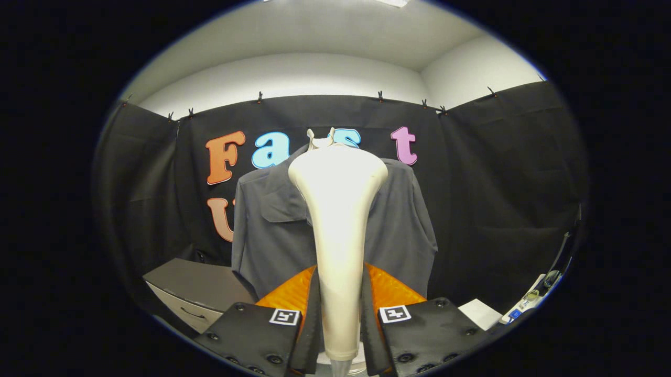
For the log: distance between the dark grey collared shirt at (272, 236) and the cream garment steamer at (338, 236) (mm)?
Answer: Just about 250mm.
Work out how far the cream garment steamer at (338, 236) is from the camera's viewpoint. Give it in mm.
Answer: I'd estimate 112mm.
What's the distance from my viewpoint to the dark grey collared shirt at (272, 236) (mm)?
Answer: About 310mm from the camera.
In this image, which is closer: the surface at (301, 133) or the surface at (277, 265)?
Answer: the surface at (277, 265)
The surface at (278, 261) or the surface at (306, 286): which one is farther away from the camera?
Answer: I'd go with the surface at (278, 261).
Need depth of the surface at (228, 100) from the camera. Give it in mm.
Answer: Somewhere near 776mm.
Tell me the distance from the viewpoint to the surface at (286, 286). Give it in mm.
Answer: 92mm or so.
